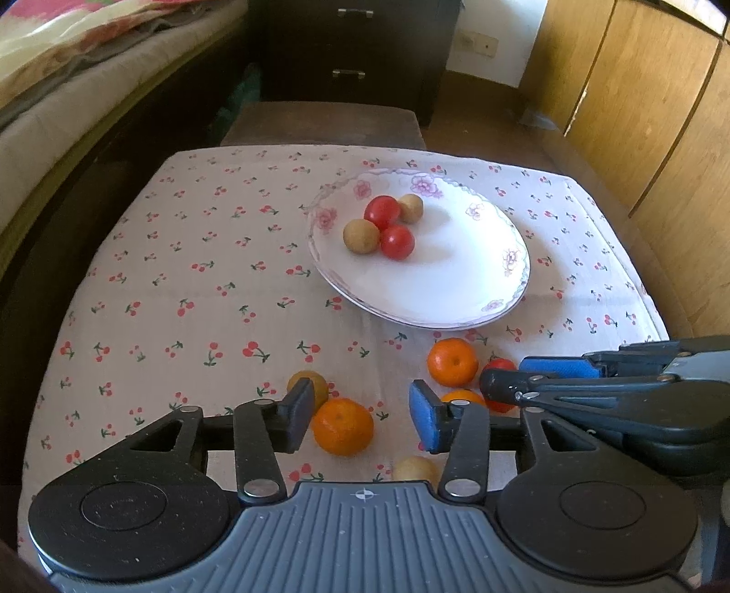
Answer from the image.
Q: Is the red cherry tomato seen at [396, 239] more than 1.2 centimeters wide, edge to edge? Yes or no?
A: Yes
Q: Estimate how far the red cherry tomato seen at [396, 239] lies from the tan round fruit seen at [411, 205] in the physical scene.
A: Approx. 5.1 centimeters
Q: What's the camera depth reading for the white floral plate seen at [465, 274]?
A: Approx. 28.1 centimeters
